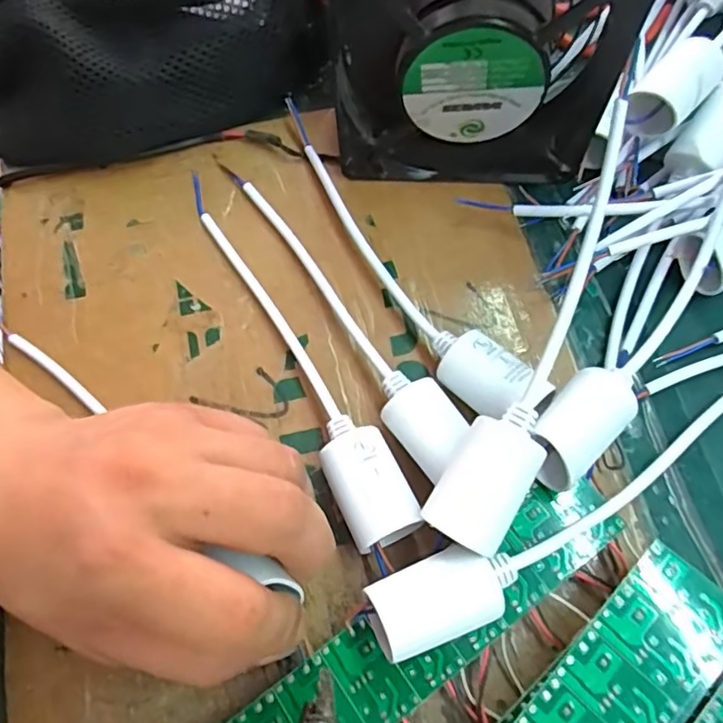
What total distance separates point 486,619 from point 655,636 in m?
0.06

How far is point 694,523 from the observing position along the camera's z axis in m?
0.24

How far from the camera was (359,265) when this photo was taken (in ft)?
0.95

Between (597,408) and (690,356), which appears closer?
(597,408)

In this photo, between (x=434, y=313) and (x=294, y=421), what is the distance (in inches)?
3.29

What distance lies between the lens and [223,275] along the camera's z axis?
11.43 inches

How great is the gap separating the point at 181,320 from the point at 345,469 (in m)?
0.12

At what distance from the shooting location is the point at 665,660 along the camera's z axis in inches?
7.74

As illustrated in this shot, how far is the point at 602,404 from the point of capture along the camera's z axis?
22.4 centimetres

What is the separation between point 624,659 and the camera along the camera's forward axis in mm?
198

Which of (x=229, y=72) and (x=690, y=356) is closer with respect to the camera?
(x=690, y=356)

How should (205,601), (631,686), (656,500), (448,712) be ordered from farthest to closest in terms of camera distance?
(656,500), (448,712), (631,686), (205,601)

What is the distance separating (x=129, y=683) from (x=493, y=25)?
290 mm

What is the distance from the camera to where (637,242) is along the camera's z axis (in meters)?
0.26

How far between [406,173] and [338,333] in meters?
0.10

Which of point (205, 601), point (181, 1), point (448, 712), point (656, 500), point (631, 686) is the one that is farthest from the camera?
point (181, 1)

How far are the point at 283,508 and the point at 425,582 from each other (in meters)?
0.06

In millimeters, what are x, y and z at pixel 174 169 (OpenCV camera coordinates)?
(-101, -104, 315)

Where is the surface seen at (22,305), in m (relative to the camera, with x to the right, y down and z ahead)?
(-0.166, -0.027, 0.286)

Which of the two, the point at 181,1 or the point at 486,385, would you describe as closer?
the point at 486,385

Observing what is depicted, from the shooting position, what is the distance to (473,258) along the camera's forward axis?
29.1 centimetres

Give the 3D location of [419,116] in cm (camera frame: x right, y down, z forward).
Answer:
(2.6, -11.2, 26.6)

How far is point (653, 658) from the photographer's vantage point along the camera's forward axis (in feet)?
0.65
